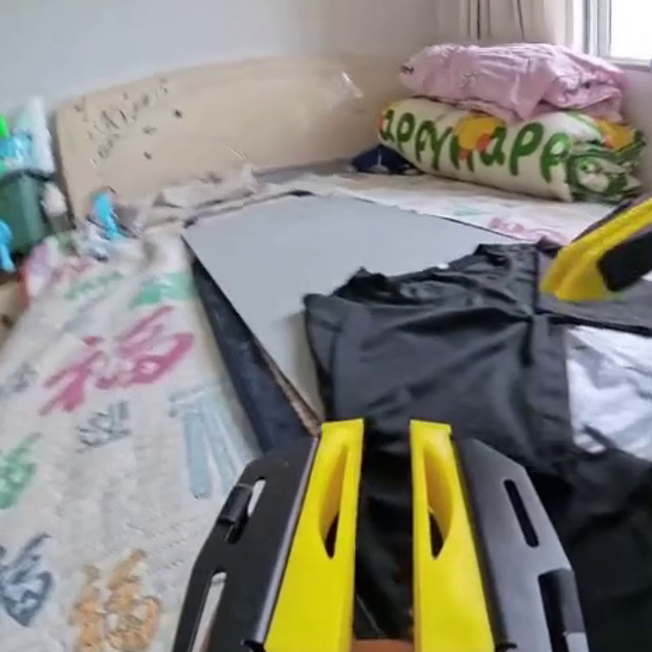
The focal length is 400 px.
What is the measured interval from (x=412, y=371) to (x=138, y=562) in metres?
0.315

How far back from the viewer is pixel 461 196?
1.468 metres

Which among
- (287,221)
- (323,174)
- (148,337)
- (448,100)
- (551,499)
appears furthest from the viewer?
(323,174)

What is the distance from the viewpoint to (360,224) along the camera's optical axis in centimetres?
103.9

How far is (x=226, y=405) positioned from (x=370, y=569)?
0.270 meters

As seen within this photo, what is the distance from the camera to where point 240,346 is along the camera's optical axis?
54.0 centimetres

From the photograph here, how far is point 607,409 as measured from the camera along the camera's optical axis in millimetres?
306

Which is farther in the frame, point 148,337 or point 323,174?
point 323,174

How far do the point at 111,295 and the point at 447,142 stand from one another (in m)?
1.630

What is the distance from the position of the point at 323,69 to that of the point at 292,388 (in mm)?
2620

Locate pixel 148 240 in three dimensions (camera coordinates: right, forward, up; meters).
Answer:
(-0.673, 1.447, 0.342)

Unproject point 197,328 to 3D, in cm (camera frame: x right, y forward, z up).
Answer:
(-21.4, 65.2, 0.2)

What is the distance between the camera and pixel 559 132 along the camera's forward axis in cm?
132.0

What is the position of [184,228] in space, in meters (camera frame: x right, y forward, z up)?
(-0.550, 1.514, 0.394)

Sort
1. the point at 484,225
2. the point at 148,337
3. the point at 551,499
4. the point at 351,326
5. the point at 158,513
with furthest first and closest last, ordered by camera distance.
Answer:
the point at 484,225 → the point at 148,337 → the point at 351,326 → the point at 158,513 → the point at 551,499

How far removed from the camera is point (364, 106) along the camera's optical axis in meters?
2.510

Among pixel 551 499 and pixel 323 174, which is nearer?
pixel 551 499

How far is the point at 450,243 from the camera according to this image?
807 millimetres

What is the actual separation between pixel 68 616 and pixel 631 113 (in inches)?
98.46

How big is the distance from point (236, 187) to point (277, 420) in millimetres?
1849

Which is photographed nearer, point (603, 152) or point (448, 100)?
point (603, 152)

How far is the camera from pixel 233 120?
227.2 cm

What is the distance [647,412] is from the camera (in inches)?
11.45
